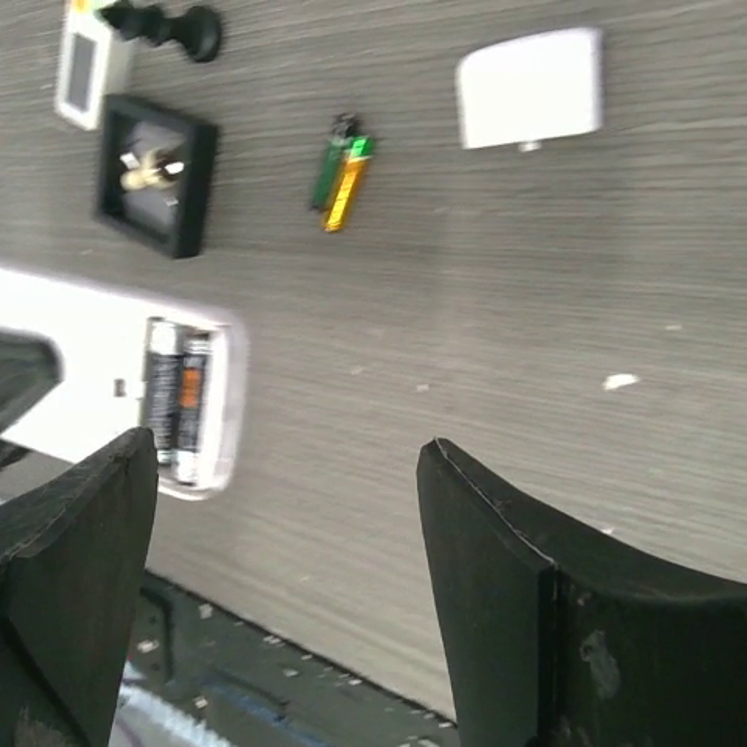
[request] If we only count the gripper's forward direction, how far is the green-yellow battery @ (347, 125) from the fingertips?
[reply] About 18.3 centimeters
[request] distance left right from fingers to the green-yellow battery @ (347, 125)?
[reply] Right by 2.3 centimeters
